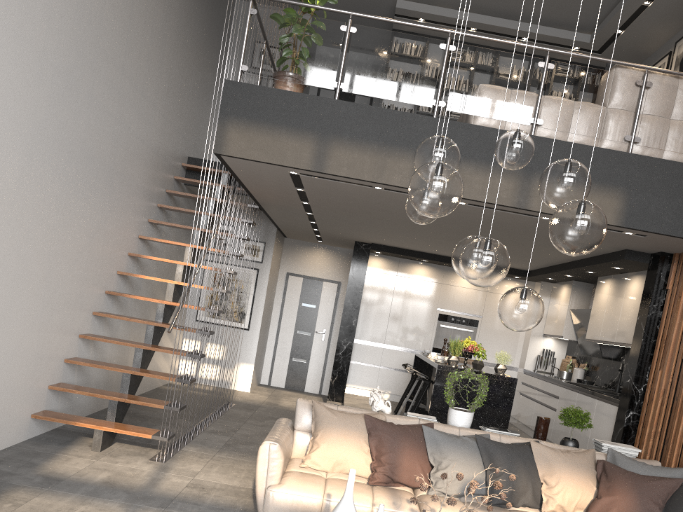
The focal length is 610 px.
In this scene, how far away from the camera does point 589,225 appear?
2.58 meters

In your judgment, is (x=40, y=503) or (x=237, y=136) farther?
(x=237, y=136)

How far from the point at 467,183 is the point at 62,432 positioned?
4.23m

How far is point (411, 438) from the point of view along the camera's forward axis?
4347mm

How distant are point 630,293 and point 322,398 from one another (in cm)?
536

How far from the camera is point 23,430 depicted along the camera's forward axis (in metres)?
5.00

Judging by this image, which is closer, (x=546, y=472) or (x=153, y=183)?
(x=546, y=472)

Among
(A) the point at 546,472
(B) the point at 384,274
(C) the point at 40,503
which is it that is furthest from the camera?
(B) the point at 384,274

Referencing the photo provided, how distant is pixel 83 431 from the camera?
18.4 ft

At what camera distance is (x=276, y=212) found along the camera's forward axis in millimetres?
8119

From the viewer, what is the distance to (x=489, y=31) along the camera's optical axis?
30.3 ft

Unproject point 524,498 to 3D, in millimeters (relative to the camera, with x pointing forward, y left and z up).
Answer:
(4180, -1319, -1727)

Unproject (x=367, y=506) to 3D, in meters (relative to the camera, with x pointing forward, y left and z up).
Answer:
(3.77, -0.17, -1.61)

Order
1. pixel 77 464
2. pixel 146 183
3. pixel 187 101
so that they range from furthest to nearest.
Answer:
pixel 187 101 → pixel 146 183 → pixel 77 464

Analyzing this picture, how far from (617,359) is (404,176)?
4.31m

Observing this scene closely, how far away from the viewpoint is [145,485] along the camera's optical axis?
442 cm

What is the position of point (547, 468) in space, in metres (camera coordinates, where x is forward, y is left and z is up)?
(4.33, -1.52, -1.55)

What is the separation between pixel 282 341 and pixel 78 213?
18.9 ft

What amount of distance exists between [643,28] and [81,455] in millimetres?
8244

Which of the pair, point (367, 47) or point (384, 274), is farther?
point (384, 274)

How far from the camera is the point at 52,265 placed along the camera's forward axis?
17.2ft

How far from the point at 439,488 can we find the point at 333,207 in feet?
11.8

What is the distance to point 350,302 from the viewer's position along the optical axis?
956cm
